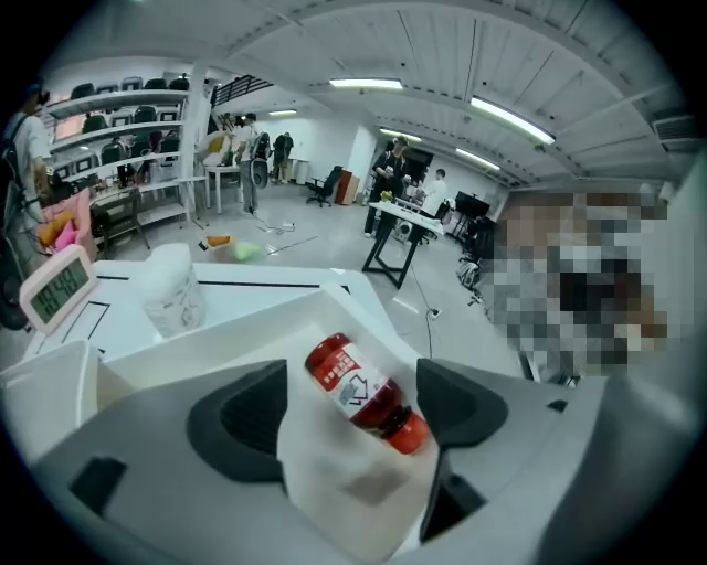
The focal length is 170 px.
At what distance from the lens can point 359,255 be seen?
7.305 ft

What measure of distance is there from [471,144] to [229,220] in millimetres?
5709

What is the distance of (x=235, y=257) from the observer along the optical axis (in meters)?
1.33

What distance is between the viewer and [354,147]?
3.65 m

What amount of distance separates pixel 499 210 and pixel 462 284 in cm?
441.1

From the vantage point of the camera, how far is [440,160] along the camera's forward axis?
462.0 cm

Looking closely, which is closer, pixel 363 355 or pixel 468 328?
pixel 363 355

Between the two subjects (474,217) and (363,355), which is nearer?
(363,355)

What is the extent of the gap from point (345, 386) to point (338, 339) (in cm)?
3.8

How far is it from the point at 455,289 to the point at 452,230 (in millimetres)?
4221

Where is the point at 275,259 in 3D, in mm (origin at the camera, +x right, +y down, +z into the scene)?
(-818, -212, 1629)

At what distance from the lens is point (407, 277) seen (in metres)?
2.11

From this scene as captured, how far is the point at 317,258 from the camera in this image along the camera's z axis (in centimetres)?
186.4

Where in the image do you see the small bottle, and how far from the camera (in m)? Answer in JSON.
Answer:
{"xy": [363, 392], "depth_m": 0.102}

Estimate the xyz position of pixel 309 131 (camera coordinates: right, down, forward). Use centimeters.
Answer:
(-123.7, -415.7, 364.2)

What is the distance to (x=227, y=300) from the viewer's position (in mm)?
188

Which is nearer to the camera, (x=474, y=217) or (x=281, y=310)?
(x=281, y=310)

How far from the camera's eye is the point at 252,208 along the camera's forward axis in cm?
245.7
